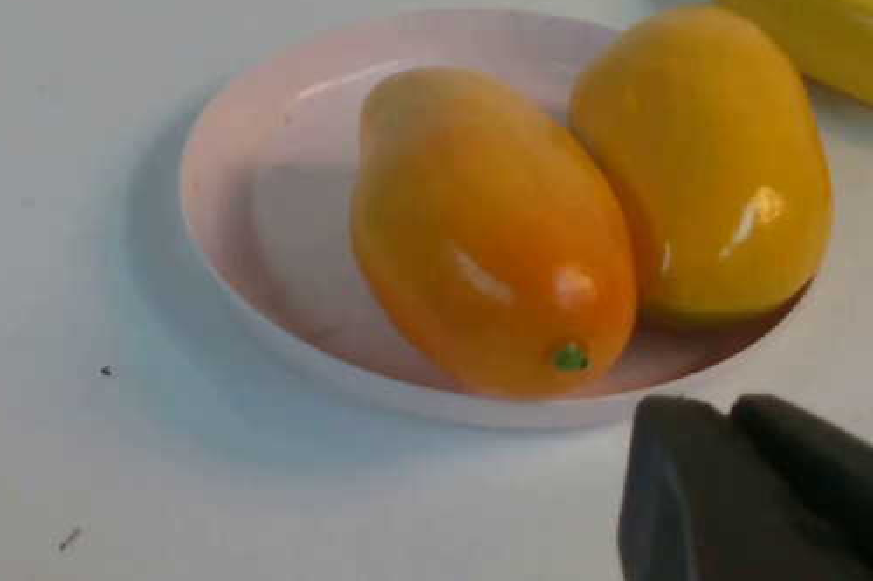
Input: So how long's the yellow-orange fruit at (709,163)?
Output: Approximately 3.5 inches
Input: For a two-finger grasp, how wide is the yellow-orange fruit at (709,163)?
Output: Approximately 2.2 inches
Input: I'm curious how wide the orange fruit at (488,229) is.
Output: Approximately 2.6 inches
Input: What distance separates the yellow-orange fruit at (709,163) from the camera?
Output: Approximately 10.2 inches
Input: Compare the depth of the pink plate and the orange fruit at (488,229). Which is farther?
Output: The pink plate
